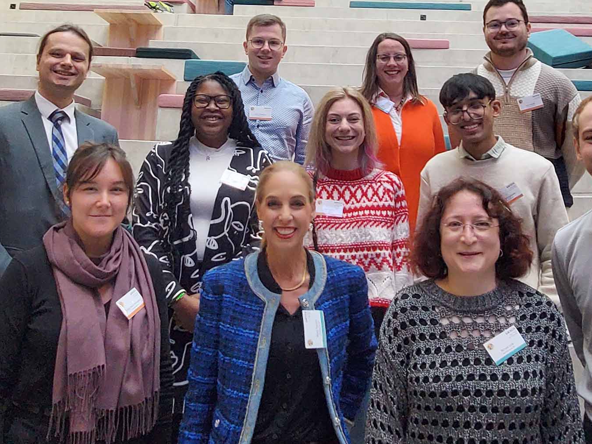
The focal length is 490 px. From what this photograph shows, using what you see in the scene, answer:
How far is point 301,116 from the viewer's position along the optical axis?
6.69ft

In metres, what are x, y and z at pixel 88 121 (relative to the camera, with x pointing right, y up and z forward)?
(-0.65, 0.32, 1.60)

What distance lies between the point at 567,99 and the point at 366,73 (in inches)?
28.8

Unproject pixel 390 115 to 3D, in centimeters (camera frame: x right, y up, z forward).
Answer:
(36, 40, 182)

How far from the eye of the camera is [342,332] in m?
1.11

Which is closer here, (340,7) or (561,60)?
(561,60)

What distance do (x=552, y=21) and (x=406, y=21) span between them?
5.01ft

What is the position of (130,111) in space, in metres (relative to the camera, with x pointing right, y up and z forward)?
(-1.19, 0.79, 3.64)

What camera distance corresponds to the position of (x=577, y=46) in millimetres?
3560

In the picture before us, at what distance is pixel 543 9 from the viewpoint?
575cm

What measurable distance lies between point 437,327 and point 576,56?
3467mm

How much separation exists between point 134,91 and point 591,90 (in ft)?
10.5

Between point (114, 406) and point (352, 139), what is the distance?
3.10ft

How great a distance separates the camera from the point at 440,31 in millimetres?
4994

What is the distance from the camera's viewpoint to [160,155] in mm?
1528

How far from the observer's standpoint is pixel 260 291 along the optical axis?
1091 millimetres

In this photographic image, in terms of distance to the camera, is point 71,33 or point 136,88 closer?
point 71,33

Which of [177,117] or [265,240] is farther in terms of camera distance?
[177,117]

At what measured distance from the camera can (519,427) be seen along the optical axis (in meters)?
0.88

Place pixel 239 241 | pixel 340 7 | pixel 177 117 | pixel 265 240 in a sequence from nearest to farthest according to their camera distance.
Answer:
pixel 265 240
pixel 239 241
pixel 177 117
pixel 340 7

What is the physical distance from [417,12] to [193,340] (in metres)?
5.32

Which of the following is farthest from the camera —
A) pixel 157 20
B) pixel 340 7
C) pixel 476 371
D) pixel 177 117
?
pixel 340 7

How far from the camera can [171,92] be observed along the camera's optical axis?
3600 millimetres
